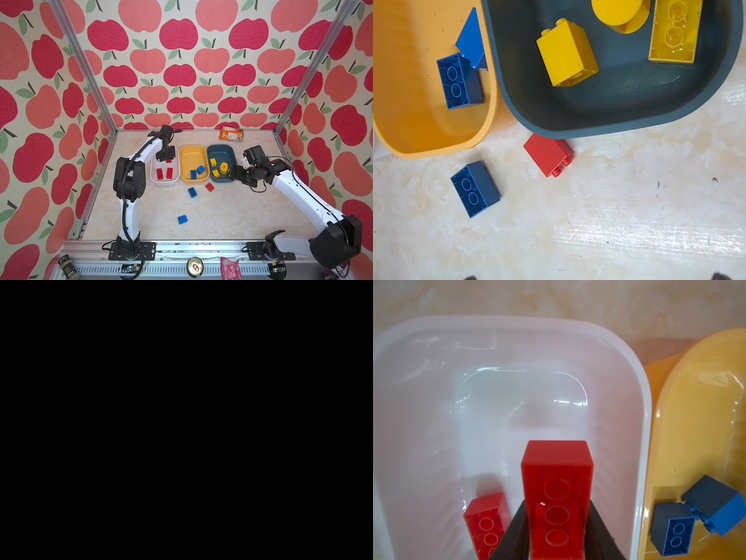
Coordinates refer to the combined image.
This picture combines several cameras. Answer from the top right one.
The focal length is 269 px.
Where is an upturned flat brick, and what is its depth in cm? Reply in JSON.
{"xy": [675, 23], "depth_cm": 18.8}
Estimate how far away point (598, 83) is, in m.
0.238
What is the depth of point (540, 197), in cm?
28.3
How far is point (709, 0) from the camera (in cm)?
18.9
